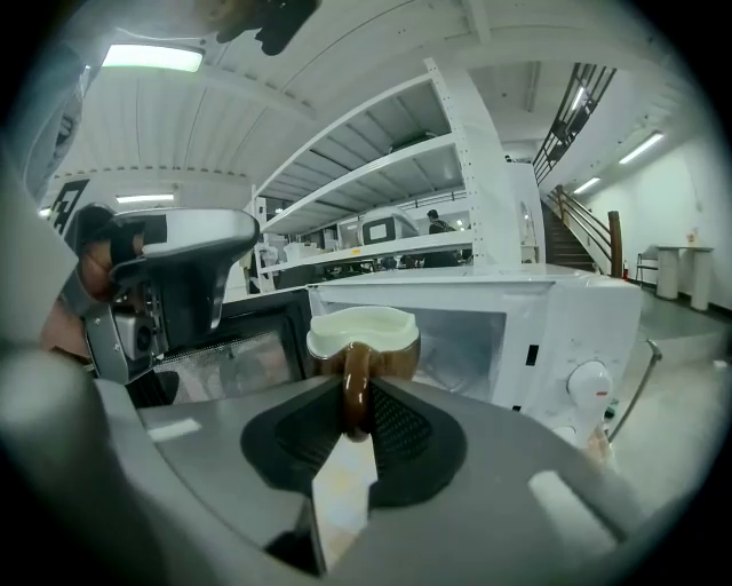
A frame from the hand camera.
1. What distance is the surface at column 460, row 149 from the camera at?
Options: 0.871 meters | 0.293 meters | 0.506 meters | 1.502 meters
0.506 meters
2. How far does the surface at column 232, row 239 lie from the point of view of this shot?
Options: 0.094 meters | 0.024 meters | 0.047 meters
0.094 meters
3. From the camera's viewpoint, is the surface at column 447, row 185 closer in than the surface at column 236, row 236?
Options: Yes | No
No
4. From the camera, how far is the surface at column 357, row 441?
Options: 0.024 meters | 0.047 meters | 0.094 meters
0.094 meters
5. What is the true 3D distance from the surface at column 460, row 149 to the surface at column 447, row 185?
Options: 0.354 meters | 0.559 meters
0.559 meters
